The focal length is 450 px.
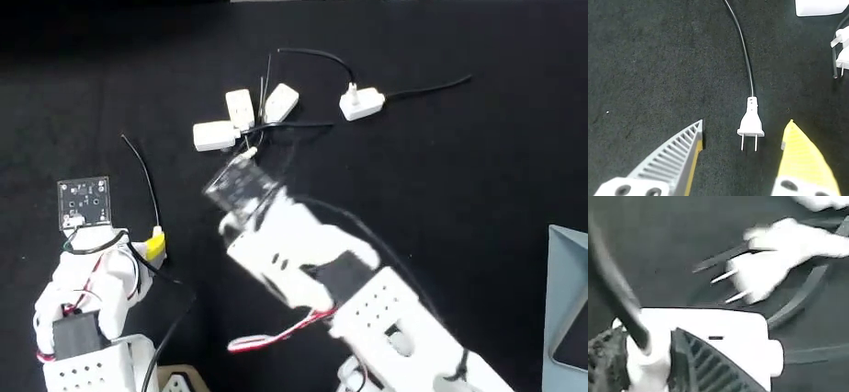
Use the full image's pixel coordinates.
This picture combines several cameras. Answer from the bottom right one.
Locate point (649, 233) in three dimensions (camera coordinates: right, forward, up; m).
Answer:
(-0.035, 0.226, 0.031)

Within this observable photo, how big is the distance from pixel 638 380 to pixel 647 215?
12.5cm

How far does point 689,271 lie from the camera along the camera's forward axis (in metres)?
0.226

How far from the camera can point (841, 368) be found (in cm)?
23.0

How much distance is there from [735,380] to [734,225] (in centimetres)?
14.2

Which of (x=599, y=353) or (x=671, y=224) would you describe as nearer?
(x=599, y=353)

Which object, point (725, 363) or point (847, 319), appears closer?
point (725, 363)

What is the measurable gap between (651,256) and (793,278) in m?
0.074

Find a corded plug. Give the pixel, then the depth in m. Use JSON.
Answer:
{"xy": [649, 376], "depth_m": 0.123}

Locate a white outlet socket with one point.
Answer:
(716, 332)

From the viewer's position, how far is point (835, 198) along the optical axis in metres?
0.241

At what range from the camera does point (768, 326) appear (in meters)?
0.226

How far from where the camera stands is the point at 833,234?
0.235m

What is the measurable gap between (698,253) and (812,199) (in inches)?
2.71

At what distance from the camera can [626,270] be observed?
22.0 centimetres

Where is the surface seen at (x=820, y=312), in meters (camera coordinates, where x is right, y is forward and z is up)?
(0.052, 0.235, -0.009)

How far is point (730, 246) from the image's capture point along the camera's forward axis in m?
0.234

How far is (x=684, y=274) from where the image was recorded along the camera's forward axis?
0.739 ft
